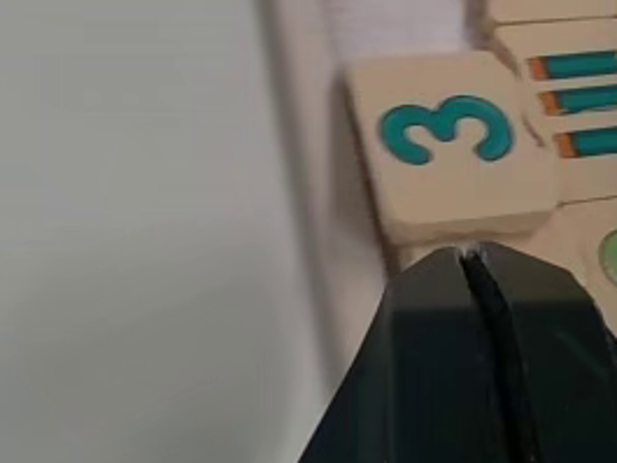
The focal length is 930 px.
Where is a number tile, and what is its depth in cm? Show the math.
Location: (457, 164)
Edges: (363, 155), (534, 136)
Size in pixels = sqrt((534 - 363)^2 + (155 - 136)^2) = 172 px
Actual size ≈ 2.9 cm
Depth = focal length * actual size / size in pixels = 930 * 2.9 / 172 = 15.7 cm
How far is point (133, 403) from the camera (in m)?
0.127
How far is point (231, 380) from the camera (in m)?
0.131
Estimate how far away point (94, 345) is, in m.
0.130
